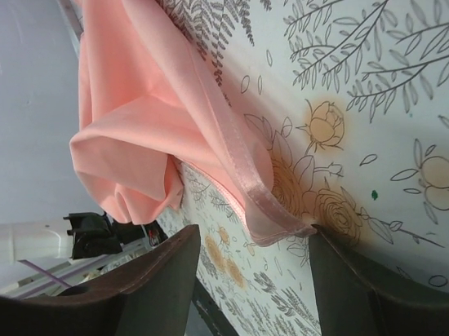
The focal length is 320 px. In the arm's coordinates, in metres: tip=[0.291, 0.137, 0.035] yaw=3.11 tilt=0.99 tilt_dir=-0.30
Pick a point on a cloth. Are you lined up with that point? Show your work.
Cloth: at (155, 109)
Going straight down, the gripper lands at: (254, 232)
Offset right in the picture ≈ -0.129 m
Offset up in the picture ≈ 0.015 m
Picture right, in the arm's axes = (cos(yaw), sin(yaw)) = (cos(3.11), sin(3.11)) = (-1.000, 0.032)
Picture up, in the arm's axes = (-sin(yaw), cos(yaw)) = (-0.032, -1.000)
Move = offset right * picture right + offset up * picture up = -0.129 * (-1.000, 0.032) + 0.015 * (-0.032, -1.000) = (0.129, -0.019) m
Goal = tip + move = (0.291, 0.137) + (0.129, -0.019) = (0.420, 0.118) m
Length of the move = sqrt(0.129^2 + (-0.019)^2) = 0.130 m
Lined up (within 0.02 m)? 0.130 >= 0.02, so no
